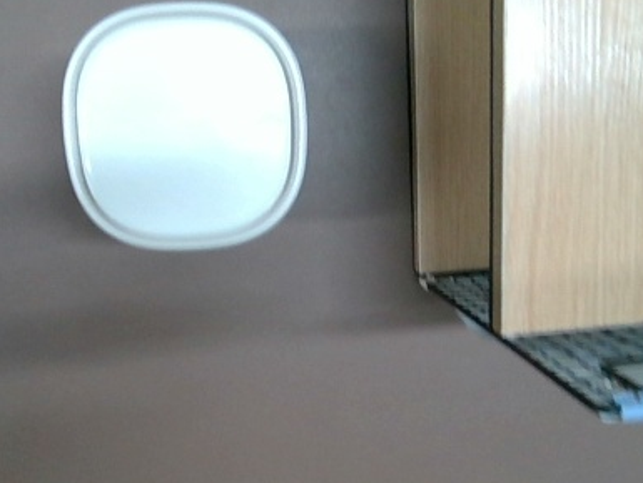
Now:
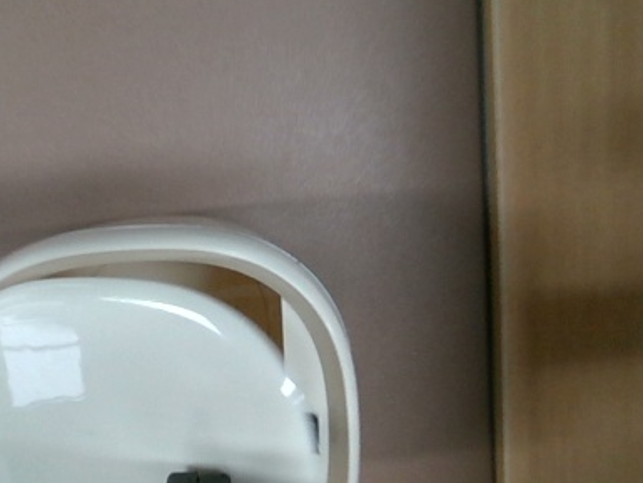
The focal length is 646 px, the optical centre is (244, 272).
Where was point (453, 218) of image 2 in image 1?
[386, 45]
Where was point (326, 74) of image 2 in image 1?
out of view
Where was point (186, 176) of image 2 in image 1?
hidden
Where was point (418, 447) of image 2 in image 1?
[361, 210]
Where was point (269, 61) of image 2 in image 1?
out of view
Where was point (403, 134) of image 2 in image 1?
out of view
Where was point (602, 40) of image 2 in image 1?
out of view
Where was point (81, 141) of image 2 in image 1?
out of view
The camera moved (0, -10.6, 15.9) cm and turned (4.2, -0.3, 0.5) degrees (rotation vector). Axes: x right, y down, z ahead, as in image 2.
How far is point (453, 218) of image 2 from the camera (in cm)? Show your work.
Same point in image 1: (386, 45)
Lens distortion: small
Without the rotation = (386, 45) rotated by (-4.2, 0.3, -0.5) degrees = (385, 96)
Parallax in y = 96 − 218 = -122 px
Pixels from centre = 96 − 272 = -176 px
Depth = (focal length × move down − pixels from centre × move ahead) / parallax = (646 × (-10.6) − (-176) × 15.9) / (-122) = (-6847.6 − (-2798.4)) / (-122) = -4049.2 / (-122) = 33.2 cm
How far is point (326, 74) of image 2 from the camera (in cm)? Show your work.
Same point in image 1: out of view, so can't triangulate
Depth ≈ 31.6 cm
